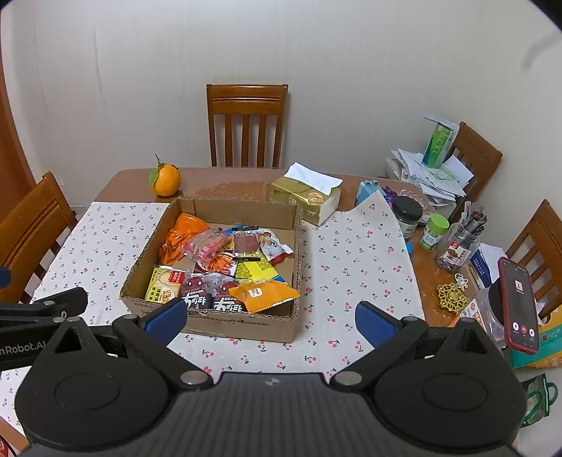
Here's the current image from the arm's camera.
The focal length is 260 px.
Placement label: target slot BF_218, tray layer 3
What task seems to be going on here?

The gripper seems to be set up to pick packets out of a box or put them into it.

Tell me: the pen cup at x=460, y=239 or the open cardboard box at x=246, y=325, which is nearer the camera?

The open cardboard box is nearer the lens.

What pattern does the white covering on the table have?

It is covered in small dark specks.

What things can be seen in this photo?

There is a table with chairs around it, a box of colourful packets, a smaller yellow box, a small orange pumpkin-like object, papers, jars, a holder of pens and a black gripper.

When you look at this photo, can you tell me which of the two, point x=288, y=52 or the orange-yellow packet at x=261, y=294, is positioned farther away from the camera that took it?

The more distant is point x=288, y=52.

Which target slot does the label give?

BF_218

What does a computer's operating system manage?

Its hardware and running programs

